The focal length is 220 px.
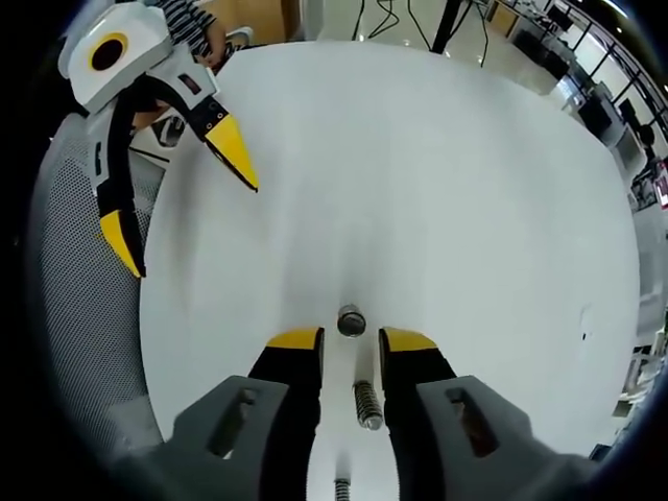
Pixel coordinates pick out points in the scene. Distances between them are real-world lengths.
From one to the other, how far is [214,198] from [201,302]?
0.331 ft

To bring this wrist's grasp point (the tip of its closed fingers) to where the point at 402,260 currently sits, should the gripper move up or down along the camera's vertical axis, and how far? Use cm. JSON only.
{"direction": "up", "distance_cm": 4.6}

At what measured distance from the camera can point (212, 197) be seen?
19.2 cm

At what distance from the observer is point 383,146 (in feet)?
0.702

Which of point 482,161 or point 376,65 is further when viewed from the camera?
point 376,65

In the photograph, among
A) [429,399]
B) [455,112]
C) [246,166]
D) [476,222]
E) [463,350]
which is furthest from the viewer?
[455,112]

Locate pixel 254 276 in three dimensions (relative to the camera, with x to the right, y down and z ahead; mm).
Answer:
(-74, 29, 173)

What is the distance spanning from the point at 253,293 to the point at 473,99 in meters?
0.390

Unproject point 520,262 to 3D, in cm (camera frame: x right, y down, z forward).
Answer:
(19.6, 2.3, 18.6)

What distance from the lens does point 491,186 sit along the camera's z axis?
209 mm

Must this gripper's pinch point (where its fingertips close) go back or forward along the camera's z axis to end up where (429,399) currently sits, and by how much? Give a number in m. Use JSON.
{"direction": "back", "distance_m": 0.078}

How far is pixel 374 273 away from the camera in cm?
17.7

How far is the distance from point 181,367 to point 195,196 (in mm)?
174

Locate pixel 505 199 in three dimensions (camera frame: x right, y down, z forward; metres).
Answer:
(0.192, -0.049, 0.206)

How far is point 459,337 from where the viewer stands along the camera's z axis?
0.535 feet

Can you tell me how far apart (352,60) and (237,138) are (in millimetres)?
281

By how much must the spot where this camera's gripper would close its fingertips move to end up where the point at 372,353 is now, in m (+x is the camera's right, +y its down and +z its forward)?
(0.019, 0.027, 0.033)

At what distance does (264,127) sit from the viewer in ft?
0.719

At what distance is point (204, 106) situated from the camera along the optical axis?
9.9 cm

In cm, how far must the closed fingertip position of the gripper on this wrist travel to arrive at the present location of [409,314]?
6.7

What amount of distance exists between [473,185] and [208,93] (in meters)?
0.256

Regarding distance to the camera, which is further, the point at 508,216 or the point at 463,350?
the point at 508,216

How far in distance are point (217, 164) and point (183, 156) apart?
6.6 centimetres

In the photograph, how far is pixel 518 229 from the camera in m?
0.197

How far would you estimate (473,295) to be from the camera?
17.4 cm

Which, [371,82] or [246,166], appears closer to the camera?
[246,166]

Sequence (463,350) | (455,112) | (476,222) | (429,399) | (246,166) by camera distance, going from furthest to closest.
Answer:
(455,112), (476,222), (463,350), (246,166), (429,399)
